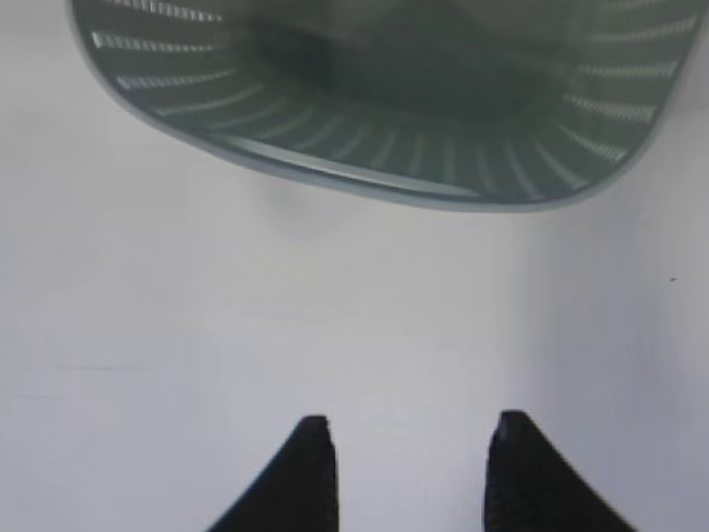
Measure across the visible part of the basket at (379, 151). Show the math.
Actual span ≈ 14.1 cm
Edges: (97, 73), (680, 73)
Apparent span = 680 − 97 = 583 px
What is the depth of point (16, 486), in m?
0.305
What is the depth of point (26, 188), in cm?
28.2
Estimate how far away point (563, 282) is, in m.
0.278
